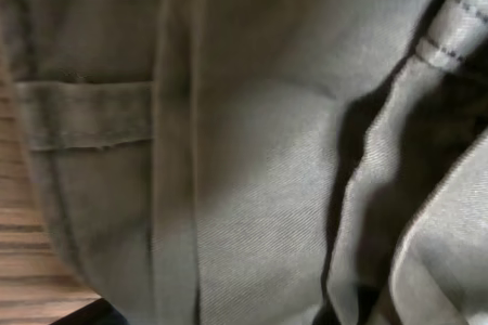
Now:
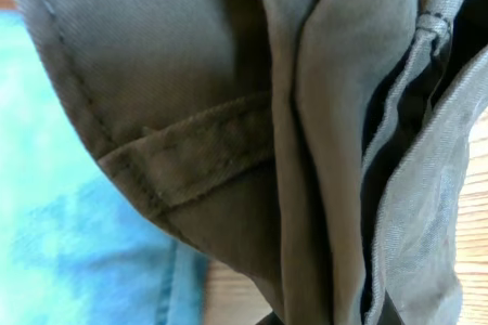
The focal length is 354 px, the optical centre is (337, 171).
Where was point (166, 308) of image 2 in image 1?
out of view
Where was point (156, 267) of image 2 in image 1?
out of view
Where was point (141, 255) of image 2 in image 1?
out of view
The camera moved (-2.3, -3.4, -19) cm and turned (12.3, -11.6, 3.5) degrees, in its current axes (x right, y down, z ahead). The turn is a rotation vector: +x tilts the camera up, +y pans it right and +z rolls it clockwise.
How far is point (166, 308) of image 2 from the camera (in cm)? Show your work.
In image 1: out of view, so can't triangulate
Depth ~ 24.1 cm
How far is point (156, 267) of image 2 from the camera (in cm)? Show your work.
In image 1: out of view, so can't triangulate
Depth ~ 24.0 cm
